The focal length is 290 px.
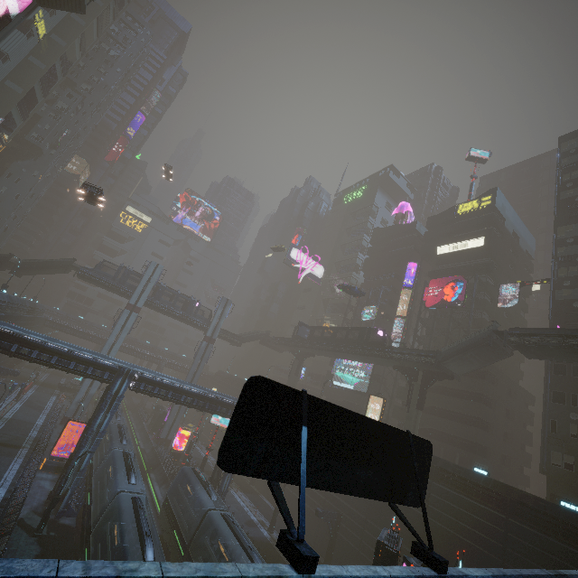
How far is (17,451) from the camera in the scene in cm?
3025

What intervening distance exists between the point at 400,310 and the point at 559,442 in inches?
1274

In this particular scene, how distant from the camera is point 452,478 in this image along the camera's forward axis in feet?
85.6

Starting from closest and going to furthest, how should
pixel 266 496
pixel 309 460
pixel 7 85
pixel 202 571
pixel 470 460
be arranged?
pixel 202 571 < pixel 309 460 < pixel 470 460 < pixel 266 496 < pixel 7 85

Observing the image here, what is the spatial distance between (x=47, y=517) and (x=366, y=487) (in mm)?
25375

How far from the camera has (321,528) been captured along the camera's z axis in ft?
110

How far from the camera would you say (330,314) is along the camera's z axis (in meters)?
75.4

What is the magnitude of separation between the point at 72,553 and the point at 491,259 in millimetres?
58354

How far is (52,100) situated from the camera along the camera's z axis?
62.6 meters

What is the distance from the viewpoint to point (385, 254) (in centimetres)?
6262

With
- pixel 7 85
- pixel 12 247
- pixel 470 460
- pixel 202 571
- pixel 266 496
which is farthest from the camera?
pixel 12 247

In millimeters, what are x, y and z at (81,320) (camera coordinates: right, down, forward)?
(-55313, 8315, 77125)

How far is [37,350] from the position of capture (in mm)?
22812

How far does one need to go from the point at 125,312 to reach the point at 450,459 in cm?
5082

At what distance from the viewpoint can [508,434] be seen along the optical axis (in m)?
40.4

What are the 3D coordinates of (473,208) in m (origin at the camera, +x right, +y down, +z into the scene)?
(32.09, -14.05, 50.22)

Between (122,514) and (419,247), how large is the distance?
196ft

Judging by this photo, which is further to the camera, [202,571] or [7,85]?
[7,85]

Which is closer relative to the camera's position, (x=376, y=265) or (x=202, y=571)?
(x=202, y=571)

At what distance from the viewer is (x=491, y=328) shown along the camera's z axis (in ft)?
98.4

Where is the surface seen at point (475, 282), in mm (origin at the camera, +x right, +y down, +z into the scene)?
(27325, -992, 42344)

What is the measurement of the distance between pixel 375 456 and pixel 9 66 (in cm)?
7076
